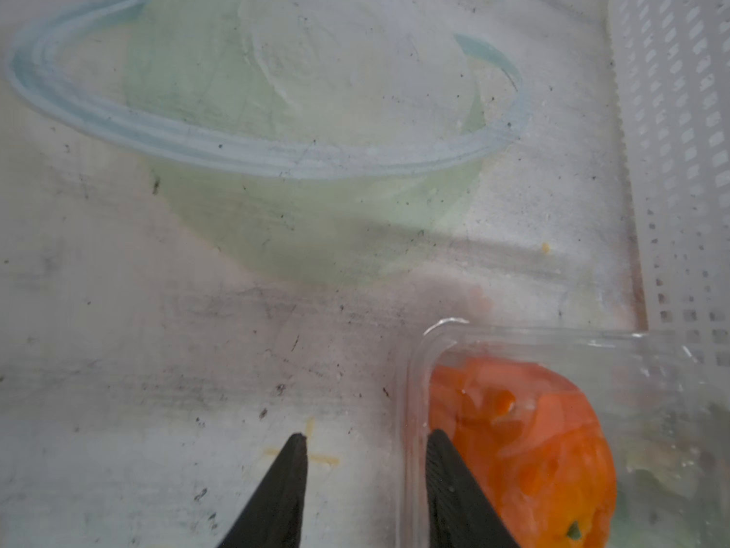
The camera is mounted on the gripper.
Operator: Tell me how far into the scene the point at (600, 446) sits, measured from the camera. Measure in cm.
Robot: I'd estimate 12.3 centimetres.
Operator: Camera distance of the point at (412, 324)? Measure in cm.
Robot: The point at (412, 324) sits about 16.8 centimetres away.
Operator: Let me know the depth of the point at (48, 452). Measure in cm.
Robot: Somewhere near 12.4 centimetres.
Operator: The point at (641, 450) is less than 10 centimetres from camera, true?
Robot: no
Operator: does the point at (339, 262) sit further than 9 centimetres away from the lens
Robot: yes
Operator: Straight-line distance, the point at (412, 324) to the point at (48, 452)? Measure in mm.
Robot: Just about 153 millimetres.
